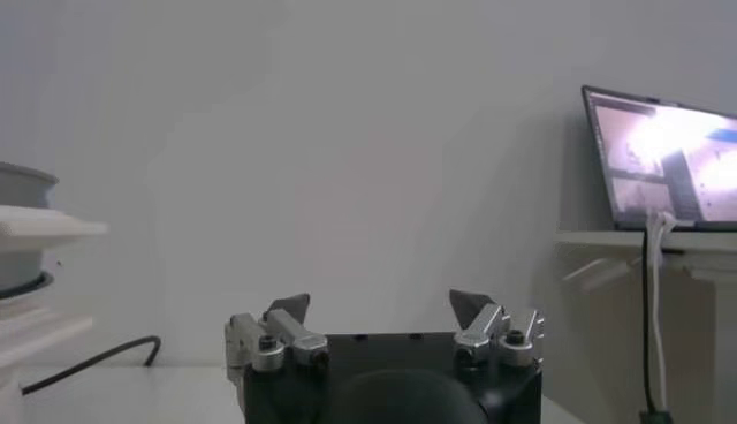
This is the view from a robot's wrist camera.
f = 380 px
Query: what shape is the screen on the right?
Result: It's rectangular, though it looks skewed from this angle.
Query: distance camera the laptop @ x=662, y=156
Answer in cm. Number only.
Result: 68.9
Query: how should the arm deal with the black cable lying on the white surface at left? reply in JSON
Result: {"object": "black cable", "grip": "light pinch", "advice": "lift slowly and don't pull hard, since the far end may be attached to something"}
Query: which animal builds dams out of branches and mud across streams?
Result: Beavers build dams like that.
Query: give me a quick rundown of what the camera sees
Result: A black gripper with two silver-jointed fingers sits at the bottom, open in front of a plain pale wall. On the right, a lit screen rests on a shelf with a black cable and a white cable hanging down. On the left there are partly visible white and grey round-edged items, with a black cable lying on the white surface nearby.
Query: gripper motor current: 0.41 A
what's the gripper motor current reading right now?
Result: The gripper motor current reads 0.41 A.
